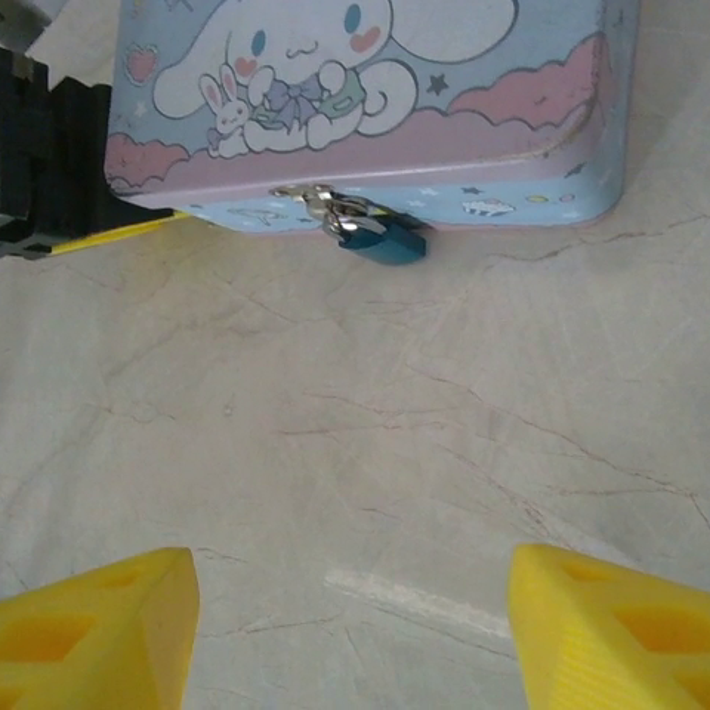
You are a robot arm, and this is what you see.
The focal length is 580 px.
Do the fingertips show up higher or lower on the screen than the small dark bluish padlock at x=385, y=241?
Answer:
lower
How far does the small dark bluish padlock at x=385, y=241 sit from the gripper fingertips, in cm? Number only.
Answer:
14.3
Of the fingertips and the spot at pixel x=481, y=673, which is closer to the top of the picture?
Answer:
the fingertips
